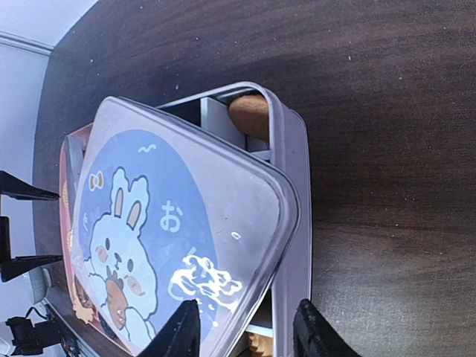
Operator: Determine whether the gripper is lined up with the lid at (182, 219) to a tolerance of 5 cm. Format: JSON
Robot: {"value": true}
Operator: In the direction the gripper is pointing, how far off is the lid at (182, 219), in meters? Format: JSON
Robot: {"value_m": 0.049}
